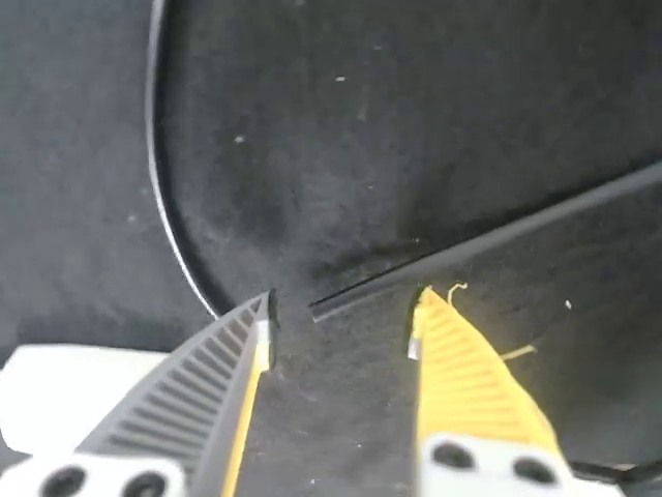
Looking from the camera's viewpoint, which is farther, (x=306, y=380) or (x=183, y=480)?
(x=306, y=380)

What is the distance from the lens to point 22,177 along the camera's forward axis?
0.388ft

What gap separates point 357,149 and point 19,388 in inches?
4.57

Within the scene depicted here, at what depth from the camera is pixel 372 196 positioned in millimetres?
129

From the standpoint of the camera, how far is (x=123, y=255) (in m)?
0.132

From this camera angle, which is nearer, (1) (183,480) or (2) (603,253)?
(1) (183,480)

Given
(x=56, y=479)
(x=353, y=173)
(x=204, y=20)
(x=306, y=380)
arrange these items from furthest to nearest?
(x=306, y=380)
(x=353, y=173)
(x=204, y=20)
(x=56, y=479)

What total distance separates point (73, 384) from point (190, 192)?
0.066 meters

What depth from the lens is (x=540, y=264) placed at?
145mm

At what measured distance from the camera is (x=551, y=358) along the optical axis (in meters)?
0.167

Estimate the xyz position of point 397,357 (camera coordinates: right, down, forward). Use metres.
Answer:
(0.027, 0.039, 0.160)

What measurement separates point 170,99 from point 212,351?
0.195 feet

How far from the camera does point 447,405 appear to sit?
0.293ft

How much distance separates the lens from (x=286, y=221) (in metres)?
0.130

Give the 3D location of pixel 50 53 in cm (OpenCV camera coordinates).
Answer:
(-6.0, -4.2, 10.4)

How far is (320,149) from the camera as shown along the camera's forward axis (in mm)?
121
